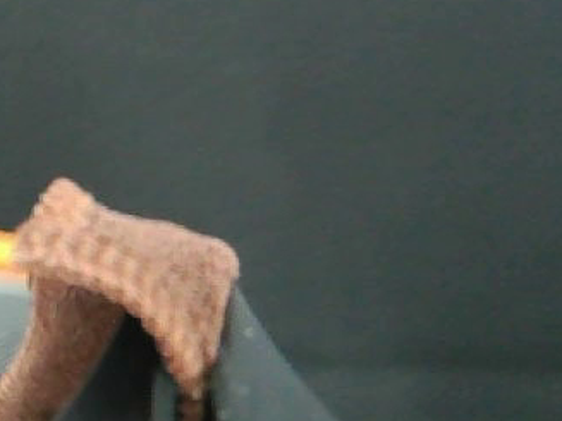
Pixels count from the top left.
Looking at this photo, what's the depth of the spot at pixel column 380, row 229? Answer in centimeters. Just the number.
78
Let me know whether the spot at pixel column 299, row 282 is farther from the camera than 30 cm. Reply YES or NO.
YES.
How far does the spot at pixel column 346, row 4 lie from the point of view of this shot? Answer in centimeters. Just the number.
94
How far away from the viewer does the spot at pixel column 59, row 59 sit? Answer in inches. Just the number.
30
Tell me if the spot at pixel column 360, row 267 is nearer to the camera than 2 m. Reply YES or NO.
YES.
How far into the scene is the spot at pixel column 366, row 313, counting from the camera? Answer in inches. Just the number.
29
